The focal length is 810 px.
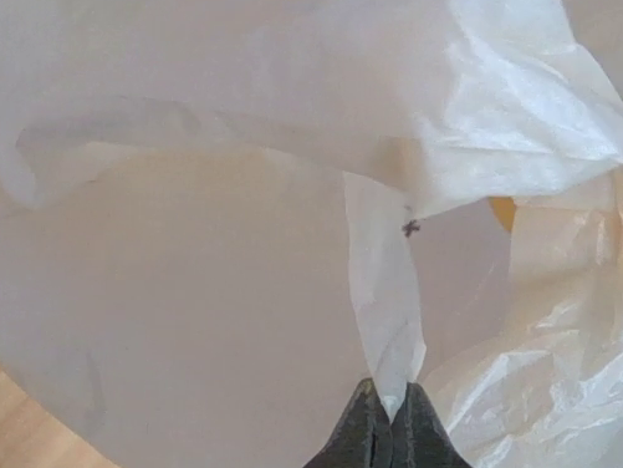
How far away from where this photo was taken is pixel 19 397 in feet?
1.195

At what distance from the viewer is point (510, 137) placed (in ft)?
0.441

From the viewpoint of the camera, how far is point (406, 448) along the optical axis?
0.104 meters

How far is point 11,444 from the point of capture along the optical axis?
36.1 cm

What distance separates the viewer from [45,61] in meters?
0.215

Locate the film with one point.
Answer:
(392, 397)

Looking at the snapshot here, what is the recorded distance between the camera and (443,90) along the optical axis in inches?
5.21

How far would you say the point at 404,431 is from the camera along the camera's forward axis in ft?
0.363
